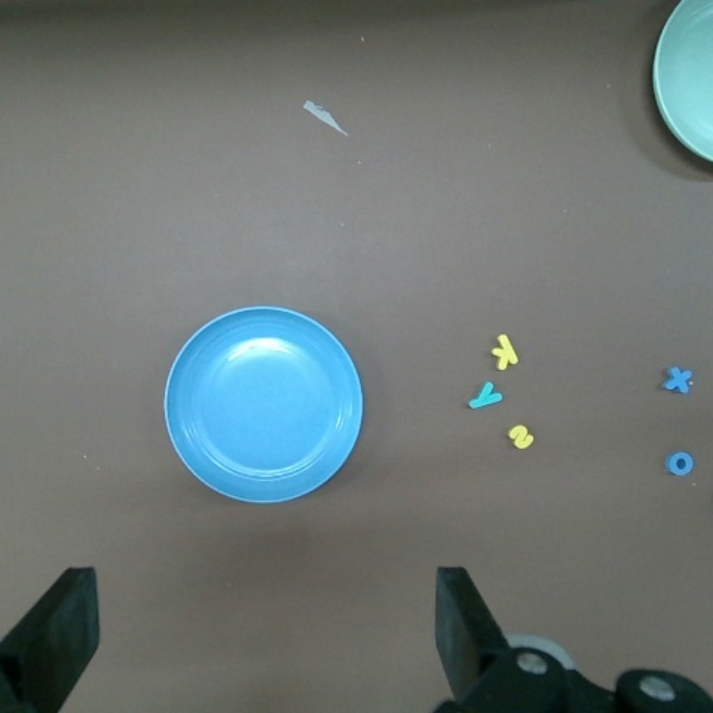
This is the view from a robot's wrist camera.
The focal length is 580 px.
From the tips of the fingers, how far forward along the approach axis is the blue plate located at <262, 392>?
43.0 cm or so.
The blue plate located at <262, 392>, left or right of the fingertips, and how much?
Roughly 3.4 cm to the left.
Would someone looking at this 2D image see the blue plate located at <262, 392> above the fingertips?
Yes.
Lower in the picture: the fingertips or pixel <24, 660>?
In the picture, pixel <24, 660> appears lower than the fingertips.
